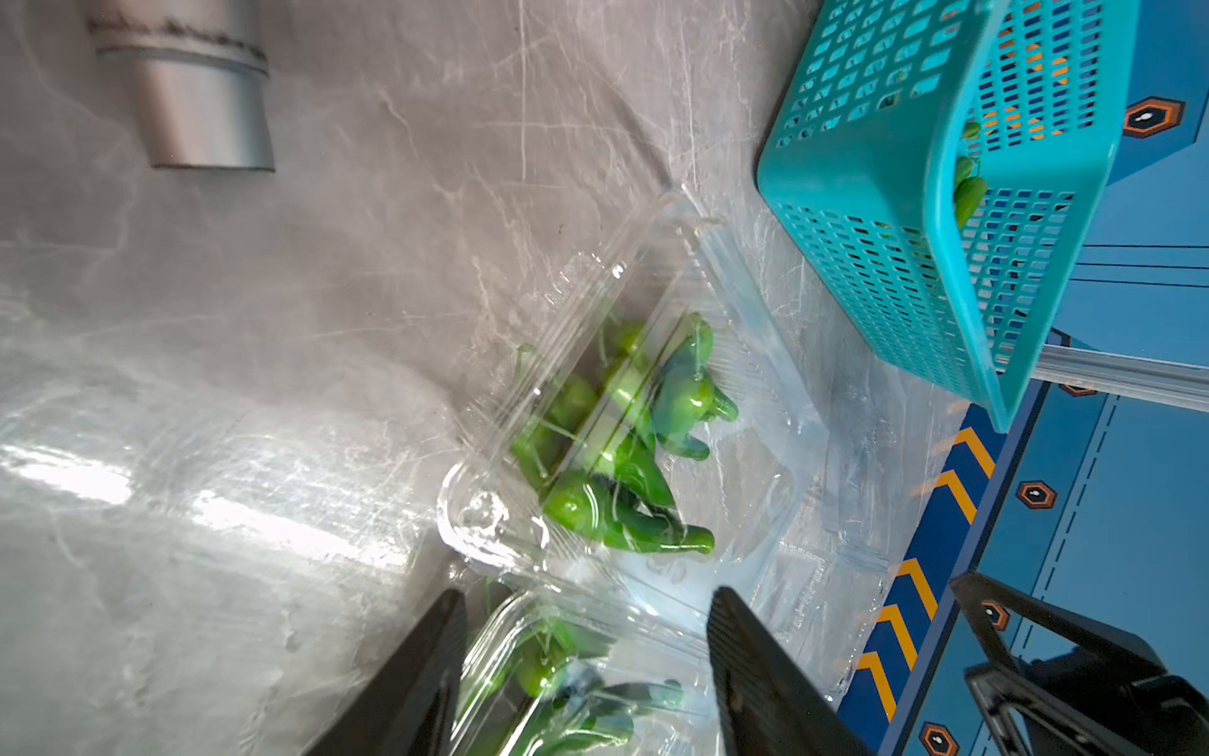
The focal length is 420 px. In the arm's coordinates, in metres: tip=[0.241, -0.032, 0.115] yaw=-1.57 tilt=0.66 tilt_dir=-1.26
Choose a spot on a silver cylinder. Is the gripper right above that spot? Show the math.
Silver cylinder: at (186, 45)
Spot straight below the gripper: (444, 445)
Offset right in the image ≈ -0.052 m
Offset up in the image ≈ 0.113 m
Image right, in the arm's axes = (cos(yaw), sin(yaw)) = (cos(-1.57), sin(-1.57)) = (0.001, -1.000)
Image up, in the arm's axes = (-sin(yaw), cos(yaw)) = (1.000, 0.001)
Move = offset right × image right + offset up × image up = -0.052 × (0.001, -1.000) + 0.113 × (1.000, 0.001) = (0.113, 0.052) m
Goal = tip + move = (0.241, -0.032) + (0.113, 0.052) = (0.354, 0.020) m
Distance to move = √(0.113² + 0.052²) = 0.124 m
Lined up (within 0.02 m)? 0.124 ≥ 0.02, so no
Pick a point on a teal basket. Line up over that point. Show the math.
Teal basket: at (951, 297)
Spot straight below the gripper: (444, 445)
Offset right in the image ≈ 0.202 m
Offset up in the image ≈ 0.051 m
Image right, in the arm's axes = (cos(yaw), sin(yaw)) = (cos(-1.57), sin(-1.57)) = (0.001, -1.000)
Image up, in the arm's axes = (-sin(yaw), cos(yaw)) = (1.000, 0.001)
Move = offset right × image right + offset up × image up = 0.202 × (0.001, -1.000) + 0.051 × (1.000, 0.001) = (0.051, -0.202) m
Goal = tip + move = (0.241, -0.032) + (0.051, -0.202) = (0.292, -0.234) m
Distance to move = √(0.051² + (-0.202)²) = 0.208 m
Lined up before the move (within 0.02 m)? 0.208 ≥ 0.02, so no
